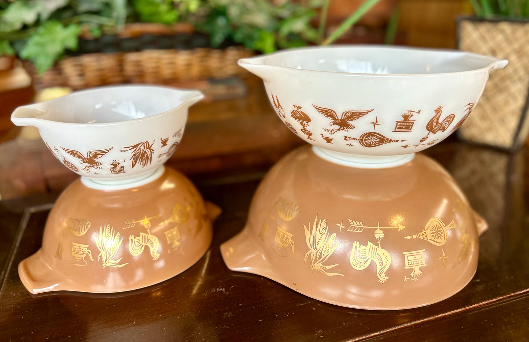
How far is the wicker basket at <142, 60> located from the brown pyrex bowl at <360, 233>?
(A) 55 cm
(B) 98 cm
A
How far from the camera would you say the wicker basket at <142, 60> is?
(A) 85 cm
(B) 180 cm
A
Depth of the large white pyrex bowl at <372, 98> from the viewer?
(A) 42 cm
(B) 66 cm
A
